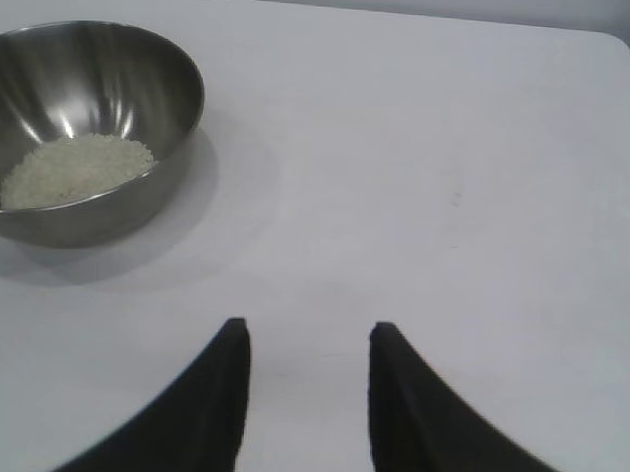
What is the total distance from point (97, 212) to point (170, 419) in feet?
0.861

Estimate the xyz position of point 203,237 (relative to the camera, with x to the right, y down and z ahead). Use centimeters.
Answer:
(-7.6, 0.1, 37.5)

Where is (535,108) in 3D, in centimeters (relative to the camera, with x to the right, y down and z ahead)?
(18.3, -10.7, 45.9)

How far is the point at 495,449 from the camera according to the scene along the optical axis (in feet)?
0.251

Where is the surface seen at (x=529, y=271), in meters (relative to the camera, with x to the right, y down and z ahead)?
(0.137, 0.022, 0.358)

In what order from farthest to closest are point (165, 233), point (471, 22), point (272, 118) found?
point (471, 22) → point (272, 118) → point (165, 233)

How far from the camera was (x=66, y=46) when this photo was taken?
1.349ft

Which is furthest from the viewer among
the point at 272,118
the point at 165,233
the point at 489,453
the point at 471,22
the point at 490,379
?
the point at 471,22

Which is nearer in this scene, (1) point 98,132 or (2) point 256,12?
(1) point 98,132

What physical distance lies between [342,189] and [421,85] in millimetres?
143

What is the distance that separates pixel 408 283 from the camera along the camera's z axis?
352mm

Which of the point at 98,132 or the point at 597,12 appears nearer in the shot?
the point at 98,132

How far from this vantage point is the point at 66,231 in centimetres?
32.6

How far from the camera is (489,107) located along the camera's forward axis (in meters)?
0.460

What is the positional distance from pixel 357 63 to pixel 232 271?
249mm

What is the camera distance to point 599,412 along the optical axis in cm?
30.1

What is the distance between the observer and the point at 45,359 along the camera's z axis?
1.051 feet

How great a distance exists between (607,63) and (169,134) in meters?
0.394

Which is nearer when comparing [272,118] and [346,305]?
[346,305]

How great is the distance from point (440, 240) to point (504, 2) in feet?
1.084

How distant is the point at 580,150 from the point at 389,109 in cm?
15.1

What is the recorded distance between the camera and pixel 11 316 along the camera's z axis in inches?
13.27

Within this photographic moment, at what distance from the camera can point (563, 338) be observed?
1.077 feet
